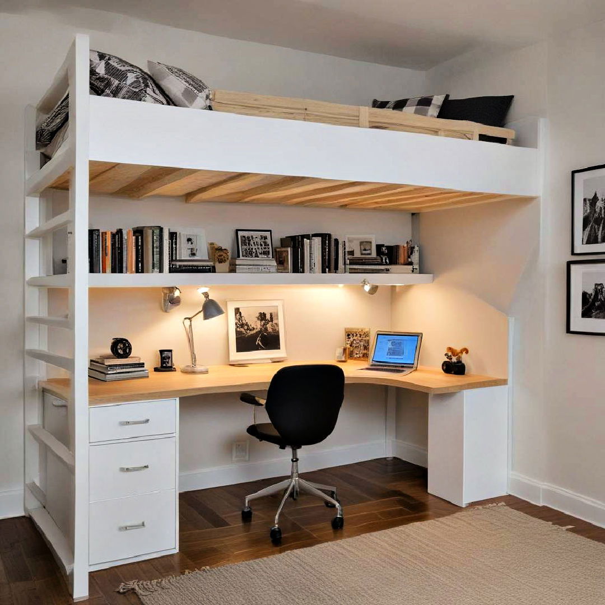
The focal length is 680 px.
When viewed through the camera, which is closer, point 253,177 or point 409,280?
point 253,177

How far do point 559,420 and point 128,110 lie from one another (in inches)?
111

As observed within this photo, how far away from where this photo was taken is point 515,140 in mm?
4000

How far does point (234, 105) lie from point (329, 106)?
483 mm

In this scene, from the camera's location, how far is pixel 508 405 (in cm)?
405

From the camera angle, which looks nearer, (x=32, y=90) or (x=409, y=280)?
(x=32, y=90)

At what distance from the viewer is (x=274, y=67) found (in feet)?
13.9

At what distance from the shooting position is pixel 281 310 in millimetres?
4410

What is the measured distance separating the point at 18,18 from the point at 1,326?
5.35 feet

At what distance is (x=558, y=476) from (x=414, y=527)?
0.94m

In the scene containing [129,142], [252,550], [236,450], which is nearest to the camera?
[129,142]

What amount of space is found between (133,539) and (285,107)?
2100 millimetres

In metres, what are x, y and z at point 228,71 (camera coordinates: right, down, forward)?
(-0.45, -1.40, 4.11)

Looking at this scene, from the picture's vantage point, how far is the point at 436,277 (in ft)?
15.1

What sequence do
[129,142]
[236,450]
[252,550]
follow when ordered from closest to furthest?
[129,142], [252,550], [236,450]

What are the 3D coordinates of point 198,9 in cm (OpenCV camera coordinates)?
(-56, -159, 366)

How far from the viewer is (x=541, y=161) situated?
388 cm

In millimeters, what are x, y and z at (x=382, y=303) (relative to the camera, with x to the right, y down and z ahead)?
(584, 10, 4906)

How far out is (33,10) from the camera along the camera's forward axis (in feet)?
11.7

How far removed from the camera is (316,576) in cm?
294

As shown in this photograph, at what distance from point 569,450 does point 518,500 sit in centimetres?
46

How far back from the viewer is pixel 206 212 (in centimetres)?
409
